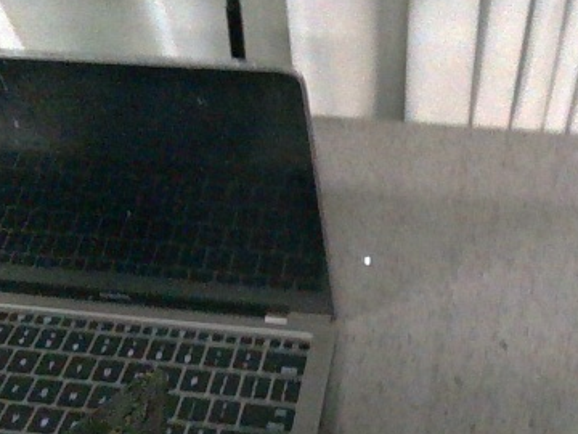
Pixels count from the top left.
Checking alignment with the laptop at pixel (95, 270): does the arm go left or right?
Should be left.

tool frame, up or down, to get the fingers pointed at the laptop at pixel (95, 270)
Move the gripper down.

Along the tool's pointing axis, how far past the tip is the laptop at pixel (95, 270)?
Something like 10.8 in.

